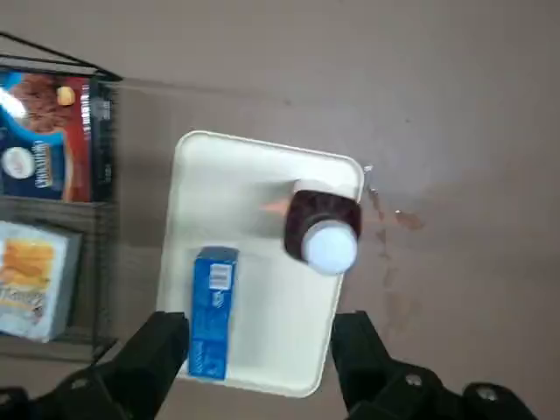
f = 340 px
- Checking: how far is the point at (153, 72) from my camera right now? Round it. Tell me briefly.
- I'd estimate 46 cm.
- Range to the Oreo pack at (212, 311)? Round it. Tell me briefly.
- Its depth is about 45 cm.
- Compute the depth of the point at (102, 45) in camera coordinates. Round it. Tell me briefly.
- Close to 46 cm.
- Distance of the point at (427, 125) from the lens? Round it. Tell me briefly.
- The depth is 47 cm.
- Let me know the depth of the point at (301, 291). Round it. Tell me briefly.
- Approximately 51 cm.
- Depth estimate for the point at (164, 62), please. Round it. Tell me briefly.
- Depth: 46 cm.
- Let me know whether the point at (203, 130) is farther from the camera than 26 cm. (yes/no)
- Yes.
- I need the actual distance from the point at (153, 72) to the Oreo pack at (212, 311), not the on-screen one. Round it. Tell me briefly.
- It's about 34 cm.
